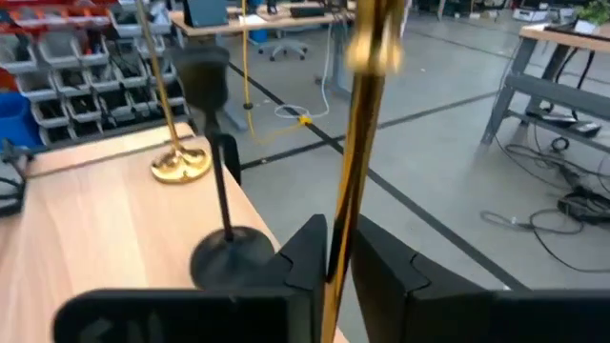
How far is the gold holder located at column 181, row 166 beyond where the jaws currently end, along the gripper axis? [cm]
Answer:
23.4
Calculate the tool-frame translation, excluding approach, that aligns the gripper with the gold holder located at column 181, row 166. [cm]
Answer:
15.3 to the left and 5.8 down
